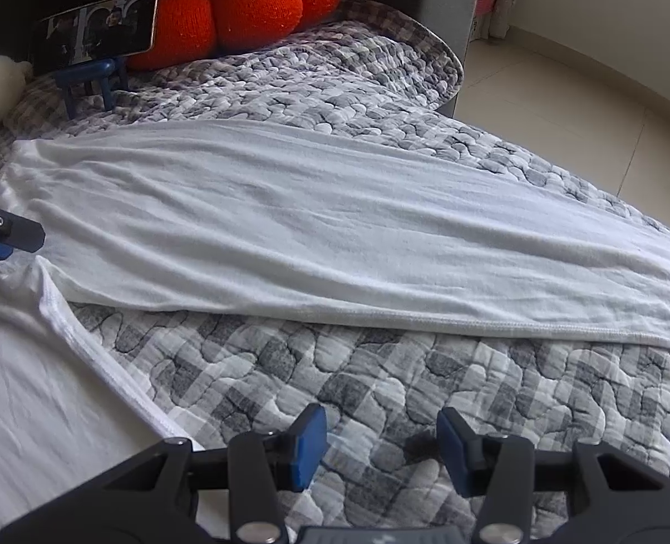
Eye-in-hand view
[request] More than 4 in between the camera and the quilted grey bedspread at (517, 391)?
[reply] Yes
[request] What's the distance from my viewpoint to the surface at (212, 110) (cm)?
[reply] 32.3 cm
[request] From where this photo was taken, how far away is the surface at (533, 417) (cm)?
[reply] 16.1 cm
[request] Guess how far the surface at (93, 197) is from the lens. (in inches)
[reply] 10.0 in
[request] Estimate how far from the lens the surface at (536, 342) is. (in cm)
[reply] 18.6 cm
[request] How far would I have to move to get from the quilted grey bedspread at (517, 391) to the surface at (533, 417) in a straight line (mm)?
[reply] 15 mm
